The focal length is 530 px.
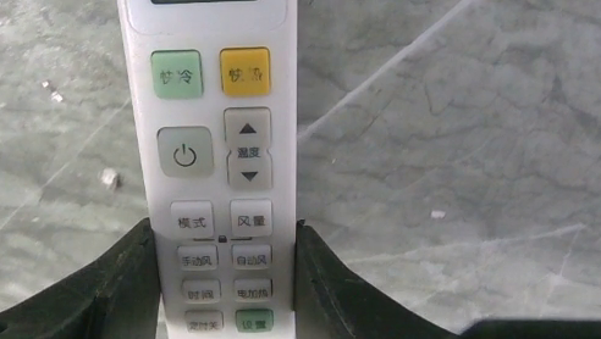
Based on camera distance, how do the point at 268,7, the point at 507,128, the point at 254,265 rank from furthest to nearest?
the point at 507,128
the point at 254,265
the point at 268,7

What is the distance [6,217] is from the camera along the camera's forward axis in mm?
153

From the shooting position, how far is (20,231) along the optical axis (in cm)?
15.6

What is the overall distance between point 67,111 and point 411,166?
0.097 metres

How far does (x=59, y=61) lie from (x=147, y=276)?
0.061 meters

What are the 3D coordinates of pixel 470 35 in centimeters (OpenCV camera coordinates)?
(4.3, -3.4, 13.9)

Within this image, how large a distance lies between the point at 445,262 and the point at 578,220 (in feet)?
0.137

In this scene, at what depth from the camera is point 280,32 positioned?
0.342 feet

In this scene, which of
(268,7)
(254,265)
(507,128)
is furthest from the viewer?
(507,128)

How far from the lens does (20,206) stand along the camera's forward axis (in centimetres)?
15.1

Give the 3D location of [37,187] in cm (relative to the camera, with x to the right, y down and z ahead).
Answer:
(-7.7, 0.5, 14.9)

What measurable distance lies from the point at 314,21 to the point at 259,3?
0.110 feet

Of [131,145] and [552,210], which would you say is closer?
[131,145]

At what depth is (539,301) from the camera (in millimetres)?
188

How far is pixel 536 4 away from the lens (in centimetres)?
13.6

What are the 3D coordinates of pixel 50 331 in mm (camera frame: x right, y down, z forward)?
(-34, 22, 69)

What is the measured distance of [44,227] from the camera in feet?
0.511

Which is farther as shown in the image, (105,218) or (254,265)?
(105,218)

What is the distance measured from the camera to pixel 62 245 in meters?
0.160

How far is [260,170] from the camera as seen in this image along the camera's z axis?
0.388 feet

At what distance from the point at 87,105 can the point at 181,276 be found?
0.172ft

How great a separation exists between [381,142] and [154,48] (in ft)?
0.238

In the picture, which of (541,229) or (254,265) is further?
(541,229)
